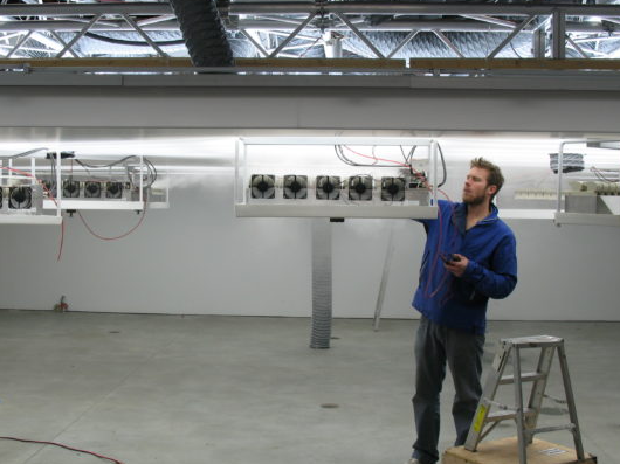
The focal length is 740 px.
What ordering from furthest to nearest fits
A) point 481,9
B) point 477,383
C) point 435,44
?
point 435,44, point 481,9, point 477,383

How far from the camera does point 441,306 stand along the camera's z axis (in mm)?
3675

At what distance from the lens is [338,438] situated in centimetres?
480

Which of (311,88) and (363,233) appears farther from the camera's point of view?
(363,233)

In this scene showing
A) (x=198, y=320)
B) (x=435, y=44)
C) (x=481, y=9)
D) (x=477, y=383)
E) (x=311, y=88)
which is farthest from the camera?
(x=198, y=320)

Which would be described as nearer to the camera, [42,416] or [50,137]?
[50,137]

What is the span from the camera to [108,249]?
10051 millimetres

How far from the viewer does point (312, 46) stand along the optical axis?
6433mm

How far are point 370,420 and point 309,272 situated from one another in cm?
480

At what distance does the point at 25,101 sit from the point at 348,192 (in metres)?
1.76

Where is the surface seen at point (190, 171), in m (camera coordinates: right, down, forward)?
(-1.56, -0.79, 9.60)

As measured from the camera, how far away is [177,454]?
4434 millimetres

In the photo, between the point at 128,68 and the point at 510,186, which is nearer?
the point at 128,68

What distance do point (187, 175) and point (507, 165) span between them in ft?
14.8

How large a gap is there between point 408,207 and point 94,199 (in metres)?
3.33

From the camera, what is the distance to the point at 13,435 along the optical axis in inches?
184

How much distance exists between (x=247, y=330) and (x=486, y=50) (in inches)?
171

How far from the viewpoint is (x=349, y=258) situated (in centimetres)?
999

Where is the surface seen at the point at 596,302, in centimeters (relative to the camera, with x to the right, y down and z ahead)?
(377, 92, 1003)

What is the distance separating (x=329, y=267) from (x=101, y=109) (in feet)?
15.3

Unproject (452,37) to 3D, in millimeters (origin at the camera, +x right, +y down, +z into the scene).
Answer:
(1233, -1688, 6475)

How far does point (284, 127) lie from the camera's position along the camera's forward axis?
10.7ft

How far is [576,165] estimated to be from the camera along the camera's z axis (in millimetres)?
5090
